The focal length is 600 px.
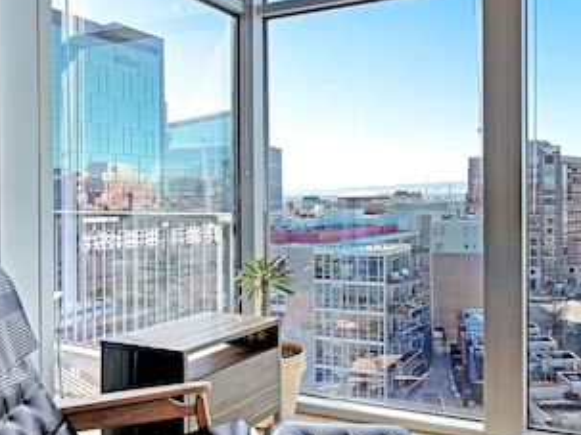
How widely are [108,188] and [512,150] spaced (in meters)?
1.96

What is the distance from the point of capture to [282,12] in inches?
143

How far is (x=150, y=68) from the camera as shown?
123 inches

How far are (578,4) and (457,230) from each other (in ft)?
4.09

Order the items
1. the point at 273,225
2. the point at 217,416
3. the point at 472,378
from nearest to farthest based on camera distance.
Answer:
the point at 217,416
the point at 472,378
the point at 273,225

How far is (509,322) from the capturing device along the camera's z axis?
290 centimetres

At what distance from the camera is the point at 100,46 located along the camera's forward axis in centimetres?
283

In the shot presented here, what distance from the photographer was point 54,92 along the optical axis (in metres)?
2.55

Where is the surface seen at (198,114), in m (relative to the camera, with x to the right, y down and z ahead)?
(-0.51, -0.59, 3.45)

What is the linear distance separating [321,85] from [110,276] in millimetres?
1612

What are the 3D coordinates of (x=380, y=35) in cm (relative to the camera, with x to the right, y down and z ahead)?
(51, -102, 334)

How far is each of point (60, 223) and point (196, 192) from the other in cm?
94

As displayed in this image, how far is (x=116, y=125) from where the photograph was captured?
2920 mm

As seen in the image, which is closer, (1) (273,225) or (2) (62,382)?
(2) (62,382)

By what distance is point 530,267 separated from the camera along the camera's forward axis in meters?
2.89

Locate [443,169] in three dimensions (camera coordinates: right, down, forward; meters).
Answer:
(0.82, -0.25, 3.14)

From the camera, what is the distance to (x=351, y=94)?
3.43m

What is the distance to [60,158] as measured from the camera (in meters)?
2.63

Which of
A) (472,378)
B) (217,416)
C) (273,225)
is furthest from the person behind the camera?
(273,225)

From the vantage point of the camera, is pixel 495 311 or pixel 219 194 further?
pixel 219 194

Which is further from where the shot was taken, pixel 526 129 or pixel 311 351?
pixel 311 351

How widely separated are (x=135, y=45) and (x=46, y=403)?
5.86 feet

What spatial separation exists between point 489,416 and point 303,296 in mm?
1260
